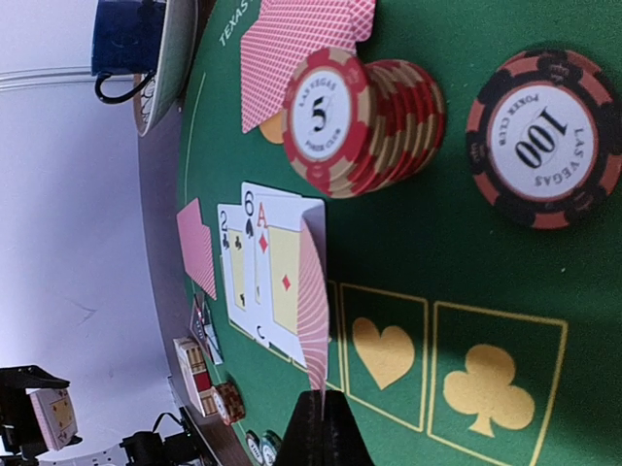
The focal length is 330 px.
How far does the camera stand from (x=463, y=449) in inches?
3.55

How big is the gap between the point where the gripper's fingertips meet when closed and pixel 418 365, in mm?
37

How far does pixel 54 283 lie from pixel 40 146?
0.956 ft

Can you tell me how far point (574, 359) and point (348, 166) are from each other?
79mm

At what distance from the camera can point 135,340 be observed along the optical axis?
2.160 feet

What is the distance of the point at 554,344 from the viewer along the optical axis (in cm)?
6.6

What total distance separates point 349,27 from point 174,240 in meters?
0.343

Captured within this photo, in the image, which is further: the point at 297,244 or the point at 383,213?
the point at 297,244

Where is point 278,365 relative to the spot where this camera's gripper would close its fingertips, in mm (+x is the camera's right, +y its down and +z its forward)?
(-25, 28, 98)

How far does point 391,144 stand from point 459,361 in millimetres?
69

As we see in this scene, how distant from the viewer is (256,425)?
0.244 m

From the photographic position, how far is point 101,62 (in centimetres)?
24.9

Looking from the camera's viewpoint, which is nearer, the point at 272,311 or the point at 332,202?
the point at 332,202

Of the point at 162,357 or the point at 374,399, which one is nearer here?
the point at 374,399

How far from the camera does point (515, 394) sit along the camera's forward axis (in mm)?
75

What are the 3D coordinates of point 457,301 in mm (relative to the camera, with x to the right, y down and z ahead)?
(42, 21, 91)

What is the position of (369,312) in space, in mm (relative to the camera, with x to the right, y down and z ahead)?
(20, 31, 121)

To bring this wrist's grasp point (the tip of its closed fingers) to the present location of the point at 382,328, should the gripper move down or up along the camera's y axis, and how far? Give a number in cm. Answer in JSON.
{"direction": "up", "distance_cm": 1.8}

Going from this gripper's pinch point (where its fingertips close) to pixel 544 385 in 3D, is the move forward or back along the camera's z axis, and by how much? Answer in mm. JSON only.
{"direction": "back", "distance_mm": 24}

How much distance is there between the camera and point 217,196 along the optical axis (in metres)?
0.231

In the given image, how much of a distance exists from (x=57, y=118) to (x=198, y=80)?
522 mm

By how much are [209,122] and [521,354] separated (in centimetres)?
23.8

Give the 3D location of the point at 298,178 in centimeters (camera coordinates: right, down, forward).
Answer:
(-0.8, -2.4, 14.7)

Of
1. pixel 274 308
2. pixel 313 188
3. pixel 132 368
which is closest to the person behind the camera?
pixel 313 188

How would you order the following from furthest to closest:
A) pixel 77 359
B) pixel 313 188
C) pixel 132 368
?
pixel 132 368, pixel 77 359, pixel 313 188

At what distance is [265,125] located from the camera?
0.522 feet

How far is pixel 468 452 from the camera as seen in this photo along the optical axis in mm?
88
